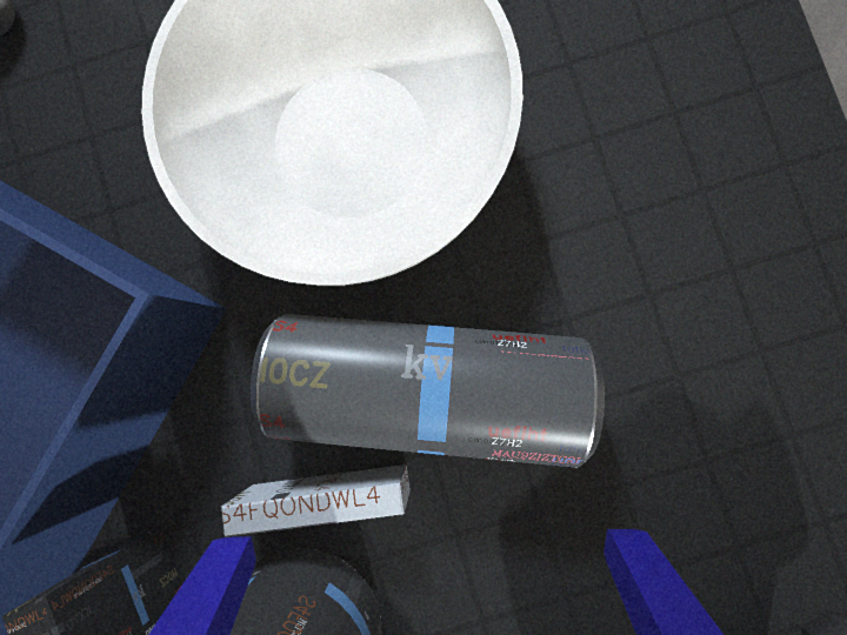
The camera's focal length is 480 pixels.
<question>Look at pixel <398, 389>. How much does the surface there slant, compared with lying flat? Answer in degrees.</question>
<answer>About 1 deg.</answer>
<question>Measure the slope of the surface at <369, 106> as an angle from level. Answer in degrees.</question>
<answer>About 0 deg.</answer>
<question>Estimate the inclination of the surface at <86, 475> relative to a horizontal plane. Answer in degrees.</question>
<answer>About 90 deg.</answer>
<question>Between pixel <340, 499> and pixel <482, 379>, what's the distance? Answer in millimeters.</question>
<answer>About 77 millimeters.</answer>
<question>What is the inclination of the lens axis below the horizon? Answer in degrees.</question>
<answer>About 85 deg.</answer>
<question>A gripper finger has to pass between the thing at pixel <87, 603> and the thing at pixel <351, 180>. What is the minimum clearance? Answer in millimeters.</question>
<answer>About 130 millimeters.</answer>
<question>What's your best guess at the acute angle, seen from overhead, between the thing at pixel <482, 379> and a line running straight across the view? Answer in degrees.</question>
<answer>About 5 deg.</answer>
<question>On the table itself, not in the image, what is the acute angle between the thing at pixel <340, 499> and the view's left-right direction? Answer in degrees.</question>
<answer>About 8 deg.</answer>
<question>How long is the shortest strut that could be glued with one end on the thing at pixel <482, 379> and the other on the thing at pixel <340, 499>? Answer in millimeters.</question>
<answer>About 12 millimeters.</answer>
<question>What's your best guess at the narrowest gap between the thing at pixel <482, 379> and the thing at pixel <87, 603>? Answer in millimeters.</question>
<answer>About 79 millimeters.</answer>
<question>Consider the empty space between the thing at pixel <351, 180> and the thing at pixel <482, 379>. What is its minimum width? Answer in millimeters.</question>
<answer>About 15 millimeters.</answer>
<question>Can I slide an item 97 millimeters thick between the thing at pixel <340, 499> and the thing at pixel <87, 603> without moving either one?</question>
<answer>No.</answer>
